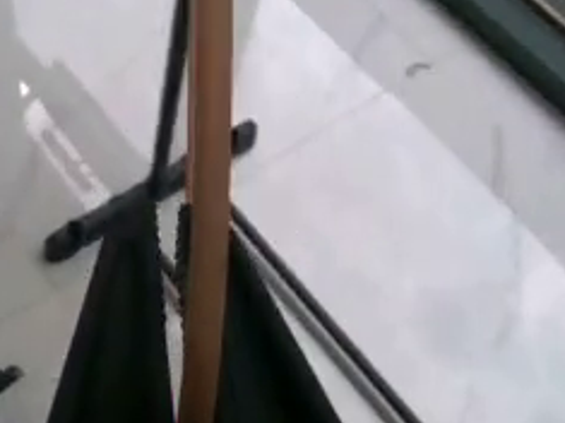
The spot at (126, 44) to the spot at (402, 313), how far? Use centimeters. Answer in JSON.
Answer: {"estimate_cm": 70.7}
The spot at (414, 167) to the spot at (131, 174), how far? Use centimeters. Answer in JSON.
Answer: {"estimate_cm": 51.8}
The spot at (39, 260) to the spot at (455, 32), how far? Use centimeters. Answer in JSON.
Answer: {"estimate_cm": 97.1}
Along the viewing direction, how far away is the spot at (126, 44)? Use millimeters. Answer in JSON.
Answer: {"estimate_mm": 1490}
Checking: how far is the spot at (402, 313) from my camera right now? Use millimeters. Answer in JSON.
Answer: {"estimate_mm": 1355}
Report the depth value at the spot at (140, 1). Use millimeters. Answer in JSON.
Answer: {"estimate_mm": 1552}
